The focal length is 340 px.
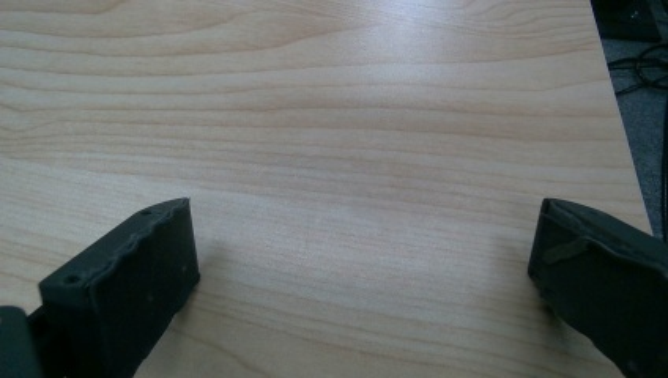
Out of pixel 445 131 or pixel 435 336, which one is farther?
pixel 445 131

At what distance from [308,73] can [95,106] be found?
7.8 centimetres

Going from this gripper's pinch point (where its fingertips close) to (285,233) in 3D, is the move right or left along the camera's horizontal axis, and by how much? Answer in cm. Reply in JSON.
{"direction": "left", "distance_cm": 2.3}

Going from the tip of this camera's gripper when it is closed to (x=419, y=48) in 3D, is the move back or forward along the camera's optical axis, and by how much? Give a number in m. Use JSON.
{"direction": "forward", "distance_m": 0.024}

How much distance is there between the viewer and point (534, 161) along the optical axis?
11.2 cm

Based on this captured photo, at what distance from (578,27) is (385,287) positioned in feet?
0.452

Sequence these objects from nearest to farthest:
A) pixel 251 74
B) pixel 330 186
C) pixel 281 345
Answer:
pixel 281 345 → pixel 330 186 → pixel 251 74

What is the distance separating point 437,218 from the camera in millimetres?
103

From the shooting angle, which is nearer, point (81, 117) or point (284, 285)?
point (284, 285)

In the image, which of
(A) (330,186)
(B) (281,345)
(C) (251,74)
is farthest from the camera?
(C) (251,74)

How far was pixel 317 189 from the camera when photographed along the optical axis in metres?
0.108

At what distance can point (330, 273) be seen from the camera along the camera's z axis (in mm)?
96

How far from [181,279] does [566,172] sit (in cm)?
11.8

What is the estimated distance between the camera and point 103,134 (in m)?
0.117

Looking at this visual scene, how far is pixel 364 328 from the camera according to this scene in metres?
0.089

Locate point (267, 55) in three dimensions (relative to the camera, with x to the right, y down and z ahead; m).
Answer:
(-0.026, -0.052, 0.134)

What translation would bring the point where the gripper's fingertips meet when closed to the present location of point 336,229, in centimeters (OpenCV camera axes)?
(-0.8, 0.5, -1.1)

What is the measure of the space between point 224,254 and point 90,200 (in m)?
0.047

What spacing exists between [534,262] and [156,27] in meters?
0.162

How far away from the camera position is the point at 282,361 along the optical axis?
86 mm

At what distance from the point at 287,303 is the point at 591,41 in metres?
0.155

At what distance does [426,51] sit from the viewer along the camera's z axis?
13.5 centimetres

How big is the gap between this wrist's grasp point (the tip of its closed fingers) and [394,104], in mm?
40

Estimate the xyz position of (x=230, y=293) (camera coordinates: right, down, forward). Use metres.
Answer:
(-0.028, 0.029, 0.093)

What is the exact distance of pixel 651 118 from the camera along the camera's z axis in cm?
107.7

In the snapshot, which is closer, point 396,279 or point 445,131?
point 396,279

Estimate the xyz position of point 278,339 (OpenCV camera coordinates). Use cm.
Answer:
(-1.4, 3.9, 8.8)
